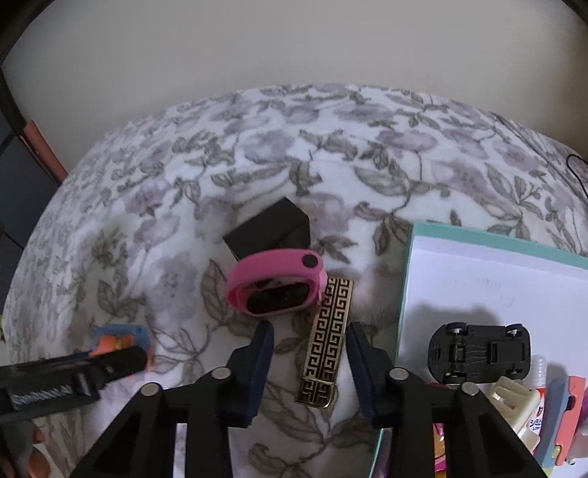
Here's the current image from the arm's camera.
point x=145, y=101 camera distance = 48.9 cm
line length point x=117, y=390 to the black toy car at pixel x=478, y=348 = 27.3 cm
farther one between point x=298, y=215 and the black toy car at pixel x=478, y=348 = Point x=298, y=215
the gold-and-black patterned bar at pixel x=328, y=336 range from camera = 13.2 cm
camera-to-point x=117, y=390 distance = 14.2 cm
